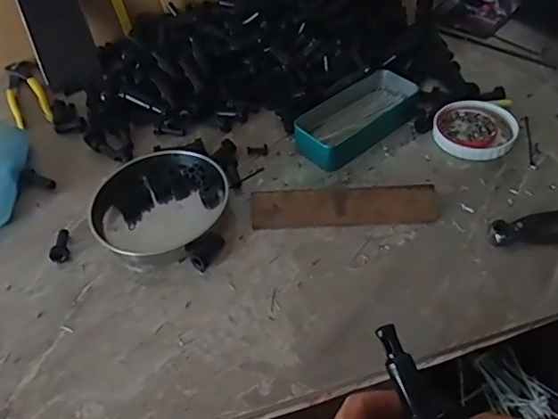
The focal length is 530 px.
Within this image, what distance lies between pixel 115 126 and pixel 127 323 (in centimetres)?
29.0

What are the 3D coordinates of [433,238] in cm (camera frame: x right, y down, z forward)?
(15.0, 2.8, 51.0)

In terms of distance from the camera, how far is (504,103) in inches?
25.08

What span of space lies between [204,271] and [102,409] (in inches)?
5.84

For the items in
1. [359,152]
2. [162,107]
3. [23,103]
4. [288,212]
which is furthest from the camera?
[23,103]

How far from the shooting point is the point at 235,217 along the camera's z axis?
0.55m

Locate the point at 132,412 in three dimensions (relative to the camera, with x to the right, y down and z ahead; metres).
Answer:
(-0.115, 0.159, 0.414)

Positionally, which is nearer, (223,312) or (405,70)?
(223,312)

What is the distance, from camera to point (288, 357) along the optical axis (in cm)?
43.5

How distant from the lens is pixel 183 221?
1.820ft

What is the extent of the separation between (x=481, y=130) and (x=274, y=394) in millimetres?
384

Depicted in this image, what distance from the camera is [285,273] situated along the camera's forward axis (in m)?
0.50

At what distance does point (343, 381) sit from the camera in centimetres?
42.8

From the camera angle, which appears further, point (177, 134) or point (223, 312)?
point (177, 134)

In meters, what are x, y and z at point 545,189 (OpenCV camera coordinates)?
(0.277, -0.021, 0.546)

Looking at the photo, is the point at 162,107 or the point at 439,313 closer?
the point at 439,313

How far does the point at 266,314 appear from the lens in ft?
1.53

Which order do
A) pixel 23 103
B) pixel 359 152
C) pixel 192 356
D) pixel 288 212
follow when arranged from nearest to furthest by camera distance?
pixel 192 356, pixel 288 212, pixel 359 152, pixel 23 103

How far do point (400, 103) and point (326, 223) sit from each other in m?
0.21

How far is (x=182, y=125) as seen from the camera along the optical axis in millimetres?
656

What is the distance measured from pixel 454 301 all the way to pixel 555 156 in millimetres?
238

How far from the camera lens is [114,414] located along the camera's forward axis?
0.41m

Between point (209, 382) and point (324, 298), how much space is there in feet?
0.40
